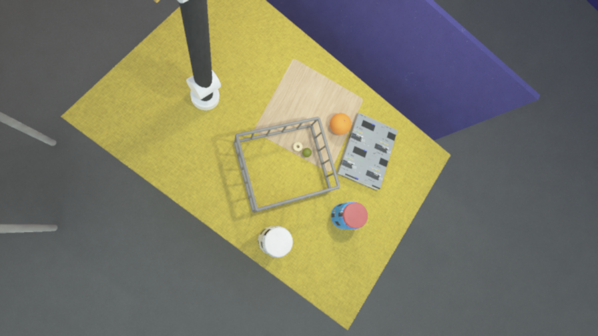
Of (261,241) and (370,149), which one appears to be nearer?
(261,241)

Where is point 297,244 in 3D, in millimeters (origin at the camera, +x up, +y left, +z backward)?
(-245, 3, -1037)

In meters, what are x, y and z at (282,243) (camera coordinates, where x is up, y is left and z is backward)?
(-0.208, 0.045, -0.898)

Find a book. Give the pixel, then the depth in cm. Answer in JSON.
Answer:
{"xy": [367, 152], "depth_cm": 111.8}

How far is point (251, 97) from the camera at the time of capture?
1.083 metres

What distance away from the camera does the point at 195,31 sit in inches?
25.78

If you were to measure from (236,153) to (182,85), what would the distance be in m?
0.279

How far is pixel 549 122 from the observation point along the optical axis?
7.190ft

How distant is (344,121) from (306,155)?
0.170 meters

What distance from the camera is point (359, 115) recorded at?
3.722ft

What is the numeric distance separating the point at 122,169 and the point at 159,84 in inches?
26.67

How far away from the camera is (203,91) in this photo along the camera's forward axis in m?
0.916

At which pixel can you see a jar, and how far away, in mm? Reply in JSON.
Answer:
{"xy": [275, 241], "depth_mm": 894}

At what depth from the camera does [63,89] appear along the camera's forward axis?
1505mm

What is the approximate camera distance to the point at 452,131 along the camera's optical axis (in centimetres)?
137.1

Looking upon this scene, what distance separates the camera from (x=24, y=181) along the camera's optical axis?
4.614ft

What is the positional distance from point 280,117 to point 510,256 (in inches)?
67.83

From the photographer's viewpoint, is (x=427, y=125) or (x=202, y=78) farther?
(x=427, y=125)

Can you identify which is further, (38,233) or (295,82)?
(38,233)
